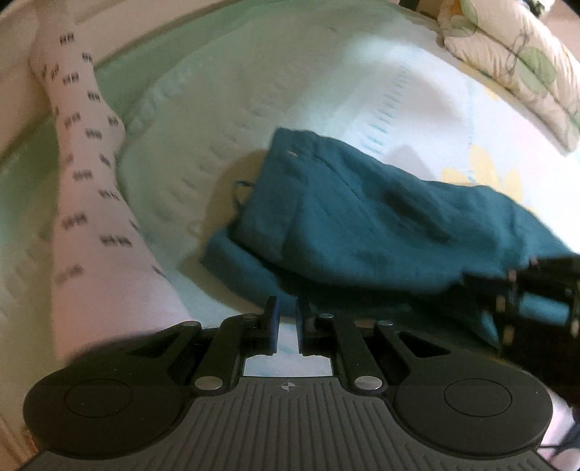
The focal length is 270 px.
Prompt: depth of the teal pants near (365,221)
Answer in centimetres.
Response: About 22.4 centimetres

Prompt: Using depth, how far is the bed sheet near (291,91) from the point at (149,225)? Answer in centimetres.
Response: About 25.0 centimetres

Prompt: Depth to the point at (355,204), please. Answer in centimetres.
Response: About 22.5 centimetres

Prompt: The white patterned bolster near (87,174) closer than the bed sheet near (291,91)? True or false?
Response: True

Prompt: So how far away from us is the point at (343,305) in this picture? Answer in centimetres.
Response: About 21.4 centimetres

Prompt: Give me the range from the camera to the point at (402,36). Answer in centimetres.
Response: About 51.2 centimetres

